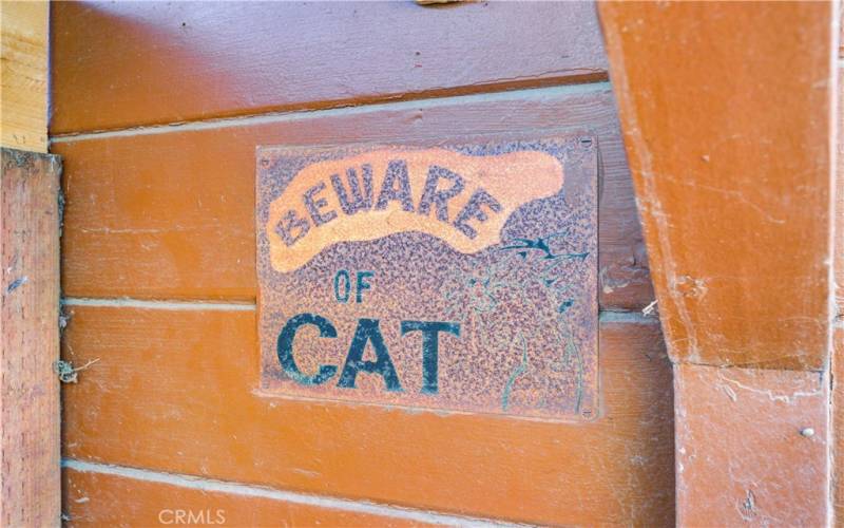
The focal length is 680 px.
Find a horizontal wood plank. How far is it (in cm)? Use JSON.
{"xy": [209, 189], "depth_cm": 63.5}
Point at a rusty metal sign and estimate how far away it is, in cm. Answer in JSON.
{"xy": [430, 276], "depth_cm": 56.7}
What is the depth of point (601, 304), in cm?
53.2
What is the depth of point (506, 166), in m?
0.547
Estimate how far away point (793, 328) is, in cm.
42.0
